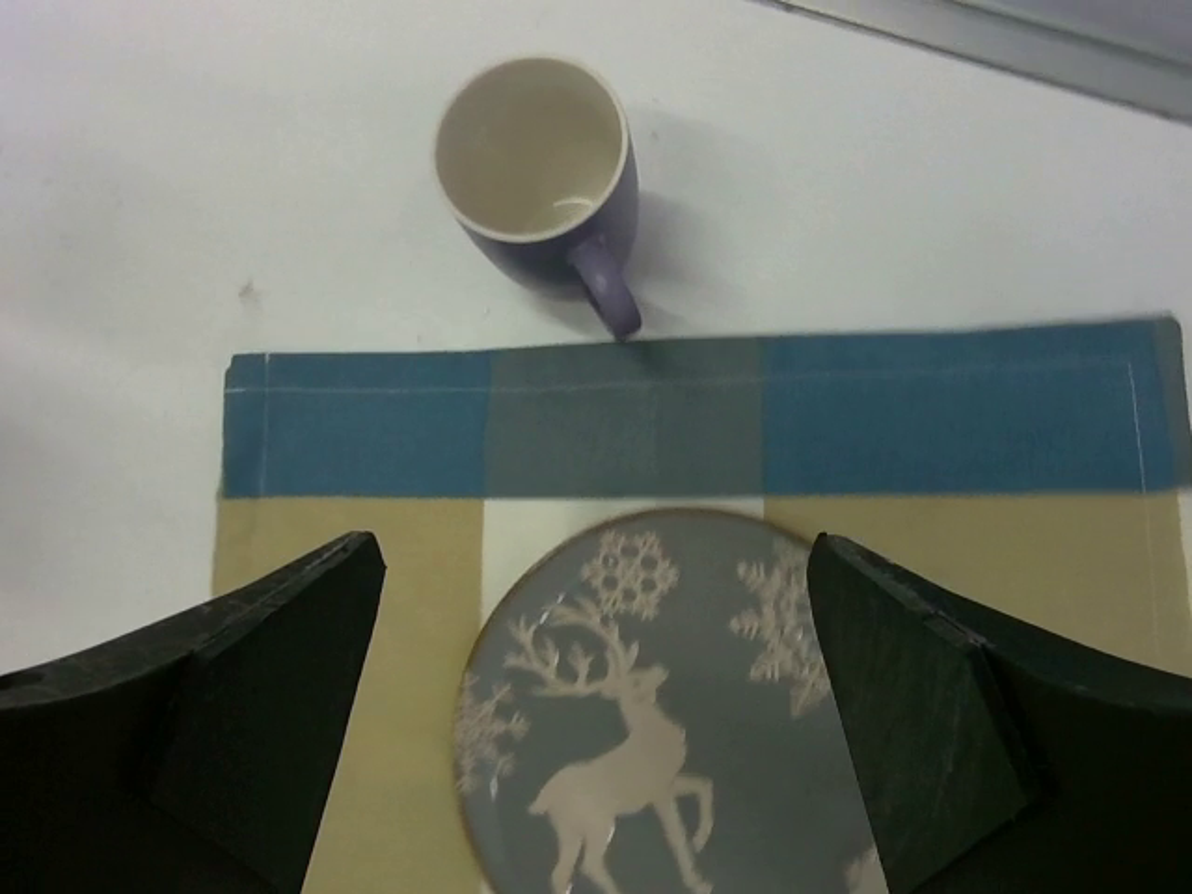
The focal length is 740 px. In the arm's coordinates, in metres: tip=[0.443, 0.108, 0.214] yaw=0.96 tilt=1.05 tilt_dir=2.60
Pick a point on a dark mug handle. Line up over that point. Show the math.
Dark mug handle: at (593, 261)
Going straight down, the gripper lands at: (651, 570)
Error right in the picture ≈ -0.016 m
Error up in the picture ≈ 0.119 m
Picture right, in the arm's axes = (cos(yaw), sin(yaw)) = (cos(0.96), sin(0.96)) = (0.574, 0.819)
Picture up, in the arm's axes = (-sin(yaw), cos(yaw)) = (-0.819, 0.574)
Move = error right × picture right + error up × picture up = -0.016 × (0.574, 0.819) + 0.119 × (-0.819, 0.574) = (-0.107, 0.055) m
New position = tip + move = (0.443, 0.108) + (-0.107, 0.055) = (0.336, 0.163) m
Distance to move = √((-0.107)² + 0.055²) = 0.120 m
Lined up before moving (within 0.02 m)? 0.120 ≥ 0.02, so no
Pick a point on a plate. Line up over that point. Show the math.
Plate: at (652, 745)
Going straight down, the gripper lands at: (651, 570)
Error right in the picture ≈ -0.002 m
Error up in the picture ≈ -0.078 m
Picture right, in the arm's axes = (cos(yaw), sin(yaw)) = (cos(0.96), sin(0.96)) = (0.574, 0.819)
Picture up, in the arm's axes = (-sin(yaw), cos(yaw)) = (-0.819, 0.574)
Move = error right × picture right + error up × picture up = -0.002 × (0.574, 0.819) + (-0.078) × (-0.819, 0.574) = (0.063, -0.046) m
New position = tip + move = (0.443, 0.108) + (0.063, -0.046) = (0.506, 0.062) m
Distance to move = √(0.063² + (-0.046)²) = 0.078 m
Lined up before moving (within 0.02 m)? 0.078 ≥ 0.02, so no
